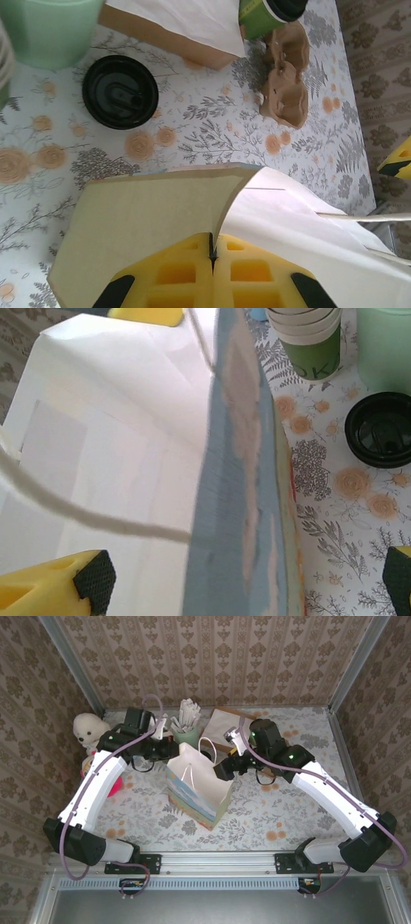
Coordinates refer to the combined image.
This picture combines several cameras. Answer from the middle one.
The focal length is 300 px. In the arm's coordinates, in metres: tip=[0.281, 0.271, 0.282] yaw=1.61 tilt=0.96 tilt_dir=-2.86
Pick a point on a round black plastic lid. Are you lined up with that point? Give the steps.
Round black plastic lid: at (388, 428)
Where the gripper would land if lowered vertically: (328, 591)
Error right in the picture ≈ 0.096 m
Error up in the picture ≈ 0.170 m
Picture right, in the arm's axes = (cos(yaw), sin(yaw)) = (cos(1.61), sin(1.61)) = (-0.039, 0.999)
Picture up, in the arm's axes = (-sin(yaw), cos(yaw)) = (-0.999, -0.039)
Move = error right × picture right + error up × picture up = 0.096 × (-0.039, 0.999) + 0.170 × (-0.999, -0.039) = (-0.174, 0.089) m
Target = tip + move = (0.281, 0.271) + (-0.174, 0.089) = (0.107, 0.360) m
Distance to move = √((-0.174)² + 0.089²) = 0.195 m
Lined up (within 0.02 m)? 0.195 ≥ 0.02, so no
